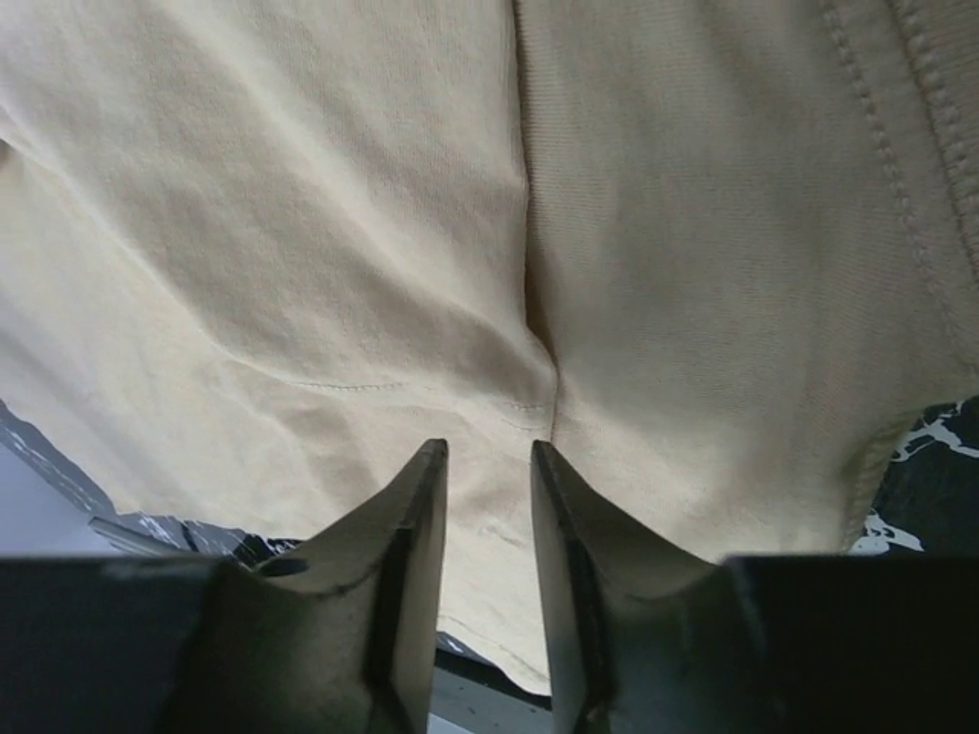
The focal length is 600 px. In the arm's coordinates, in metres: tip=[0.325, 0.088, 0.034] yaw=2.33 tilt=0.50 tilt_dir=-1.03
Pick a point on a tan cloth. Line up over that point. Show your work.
Tan cloth: at (286, 214)
Going straight down, the gripper lands at: (515, 412)
Gap right in the picture ≈ -0.074 m
Gap up in the picture ≈ 0.036 m
Picture right, in the arm's axes = (cos(yaw), sin(yaw)) = (cos(2.33), sin(2.33)) = (-0.688, 0.725)
Picture up, in the arm's axes = (-sin(yaw), cos(yaw)) = (-0.725, -0.688)
Move = gap right · picture right + gap up · picture up = -0.074 · (-0.688, 0.725) + 0.036 · (-0.725, -0.688) = (0.025, -0.078) m
Target = tip + move = (0.325, 0.088) + (0.025, -0.078) = (0.350, 0.010) m
Length of the move = √(0.025² + (-0.078)²) = 0.082 m
Lined up before moving (within 0.02 m)? 0.082 ≥ 0.02, so no
